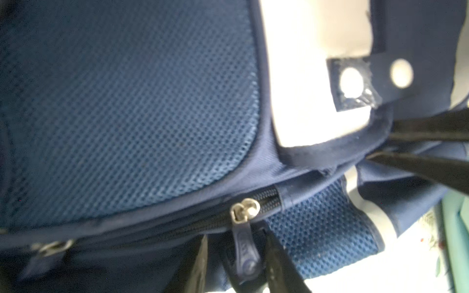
Query: How far away is the zip slider at column 245, row 211 from the hand's fingertips?
Result: 2.3 cm.
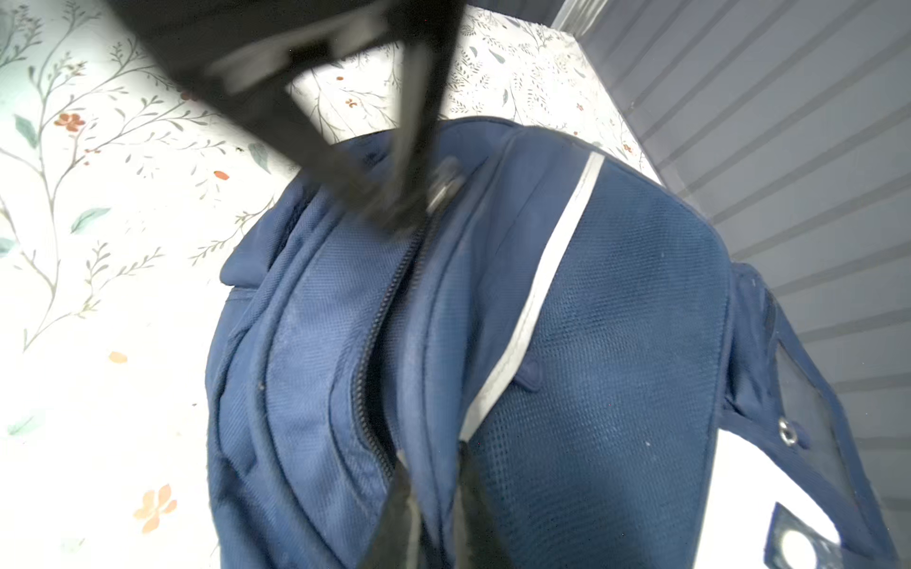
Query: How far away is the bag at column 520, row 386 from the hand's fingertips?
Result: 4.3 cm.
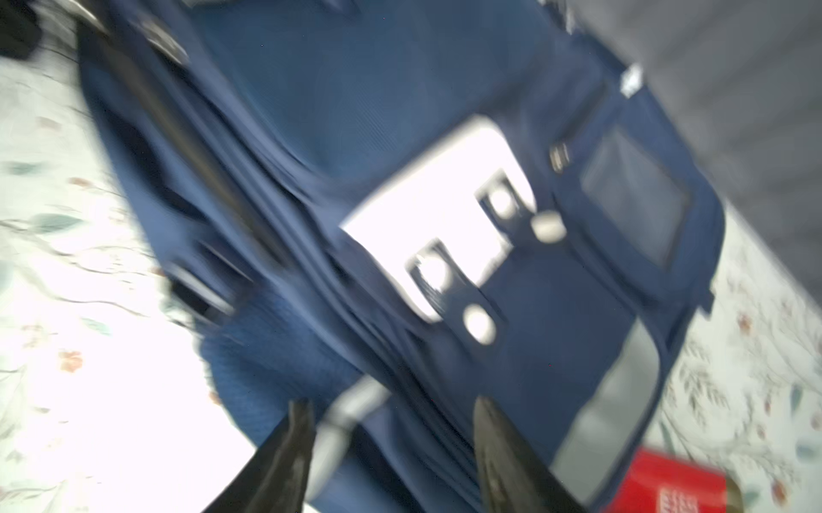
Query: How far away is the bag at column 403, row 172 from the hand's fingertips?
Result: 10.8 cm.
